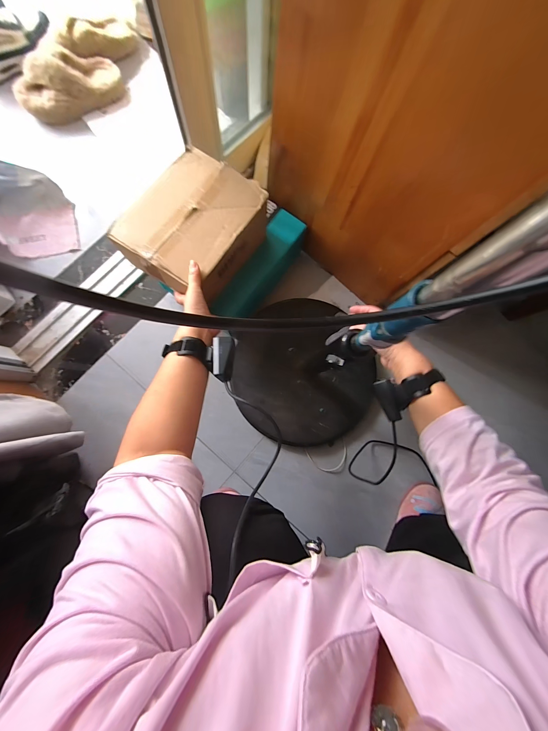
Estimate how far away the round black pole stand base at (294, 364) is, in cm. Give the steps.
Edge pixels: (303, 298), (303, 448)
Real span across the line of sight ≈ 38.0 cm
Span in pixels = 448 − 298 = 150 px
Focal length ≈ 260 px
Depth = focal length × real span ÷ span in pixels = 260 × 38.0 ÷ 150 = 65.9 cm
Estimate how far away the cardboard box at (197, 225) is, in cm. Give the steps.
Edge pixels: (234, 169), (147, 273)
Real span across the line of sight ≈ 28.0 cm
Span in pixels = √((234 − 147)² + (273 − 169)²) = 136 px
Depth = focal length × real span ÷ span in pixels = 260 × 28.0 ÷ 136 = 53.5 cm
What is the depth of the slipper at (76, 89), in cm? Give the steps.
Edge pixels: (12, 86), (125, 86)
Real span across the line of sight ≈ 32.1 cm
Span in pixels = 125 − 12 = 113 px
Depth = focal length × real span ÷ span in pixels = 260 × 32.1 ÷ 113 = 73.9 cm
